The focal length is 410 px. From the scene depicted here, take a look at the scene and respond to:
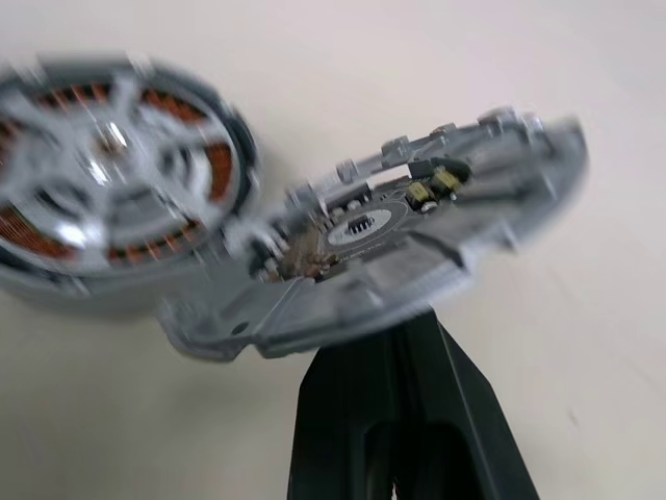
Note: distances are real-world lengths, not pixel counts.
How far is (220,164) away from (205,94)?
0.029 meters

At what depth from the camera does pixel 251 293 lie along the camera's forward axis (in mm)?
90

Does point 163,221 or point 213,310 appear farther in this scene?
point 163,221

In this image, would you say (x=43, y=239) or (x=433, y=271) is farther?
(x=43, y=239)

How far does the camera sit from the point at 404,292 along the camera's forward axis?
6.2 cm

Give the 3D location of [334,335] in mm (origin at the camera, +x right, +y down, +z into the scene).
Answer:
(1, 14, 65)

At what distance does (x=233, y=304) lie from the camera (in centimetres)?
8.7

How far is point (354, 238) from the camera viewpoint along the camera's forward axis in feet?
0.340

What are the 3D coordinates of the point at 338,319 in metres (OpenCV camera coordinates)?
(0.002, 0.011, 0.064)

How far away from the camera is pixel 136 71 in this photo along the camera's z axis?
0.152 meters

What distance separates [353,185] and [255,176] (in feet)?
0.158

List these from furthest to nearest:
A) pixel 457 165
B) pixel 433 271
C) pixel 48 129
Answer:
pixel 48 129
pixel 457 165
pixel 433 271

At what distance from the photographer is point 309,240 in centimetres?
11.7

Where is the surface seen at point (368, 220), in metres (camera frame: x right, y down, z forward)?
(0.011, -0.008, 0.112)

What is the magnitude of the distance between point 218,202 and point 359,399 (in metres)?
0.111

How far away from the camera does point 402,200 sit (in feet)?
0.370

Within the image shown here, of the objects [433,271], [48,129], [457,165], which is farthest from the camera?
[48,129]

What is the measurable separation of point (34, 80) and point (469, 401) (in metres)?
0.170

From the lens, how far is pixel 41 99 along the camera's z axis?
14.4 centimetres

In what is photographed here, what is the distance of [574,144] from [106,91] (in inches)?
6.03

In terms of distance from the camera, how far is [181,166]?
0.156 meters

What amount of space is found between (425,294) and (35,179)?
5.46 inches
